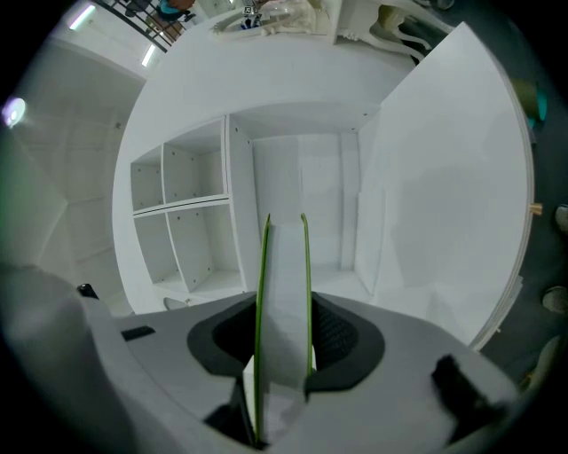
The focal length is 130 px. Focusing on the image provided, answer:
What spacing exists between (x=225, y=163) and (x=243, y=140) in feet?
0.596

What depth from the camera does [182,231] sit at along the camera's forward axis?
20.69 inches

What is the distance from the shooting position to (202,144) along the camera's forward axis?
0.503m

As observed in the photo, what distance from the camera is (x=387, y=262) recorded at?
376 mm

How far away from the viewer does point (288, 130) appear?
1.715 feet

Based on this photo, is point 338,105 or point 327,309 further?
point 338,105

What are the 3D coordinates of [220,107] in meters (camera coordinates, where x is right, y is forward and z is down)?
(-0.209, 0.325, -0.383)

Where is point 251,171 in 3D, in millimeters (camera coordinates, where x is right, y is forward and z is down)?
(-153, 579, -248)

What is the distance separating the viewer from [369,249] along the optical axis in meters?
0.493

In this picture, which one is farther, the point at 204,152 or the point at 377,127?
the point at 204,152

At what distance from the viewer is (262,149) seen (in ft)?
1.961

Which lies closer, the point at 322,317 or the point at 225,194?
the point at 322,317

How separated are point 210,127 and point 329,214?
24.47 inches

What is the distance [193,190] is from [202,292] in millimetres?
507

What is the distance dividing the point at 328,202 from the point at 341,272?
0.363 m

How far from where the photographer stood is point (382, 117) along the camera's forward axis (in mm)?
312

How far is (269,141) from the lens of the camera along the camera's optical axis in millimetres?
586

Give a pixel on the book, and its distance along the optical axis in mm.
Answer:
(285, 275), 102 mm
